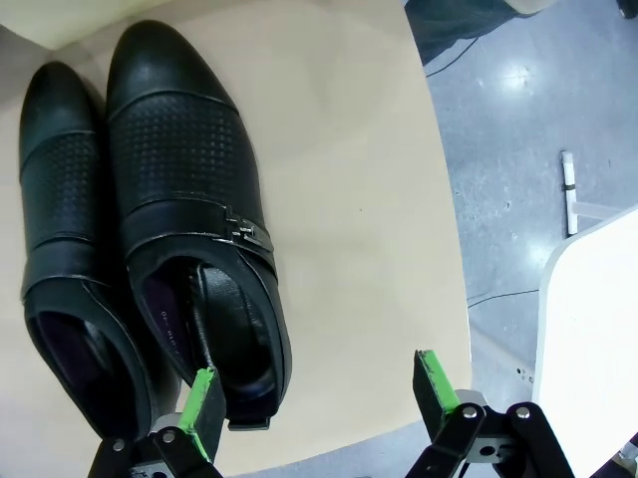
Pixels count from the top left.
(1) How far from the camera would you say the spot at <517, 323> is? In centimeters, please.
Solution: 140.4 cm
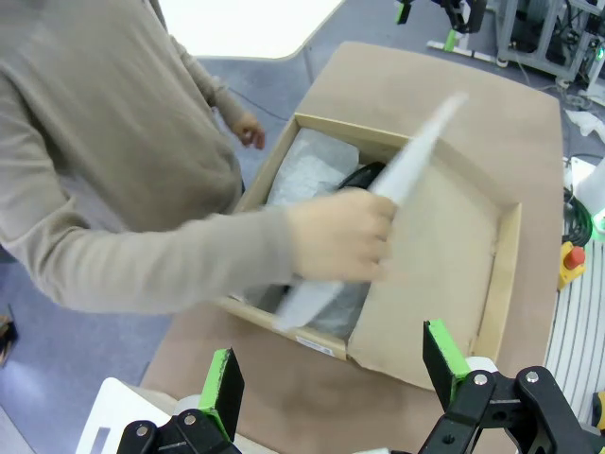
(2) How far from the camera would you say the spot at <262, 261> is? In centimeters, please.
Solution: 29.3 cm
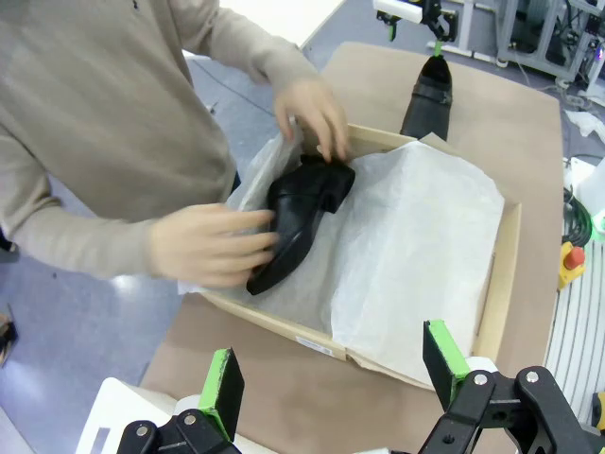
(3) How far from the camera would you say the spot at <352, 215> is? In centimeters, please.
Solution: 55.4 cm
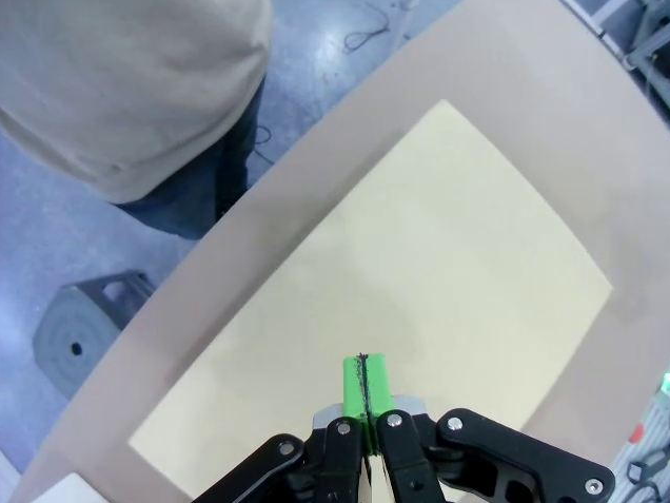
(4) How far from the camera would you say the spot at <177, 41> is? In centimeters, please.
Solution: 27.7 cm
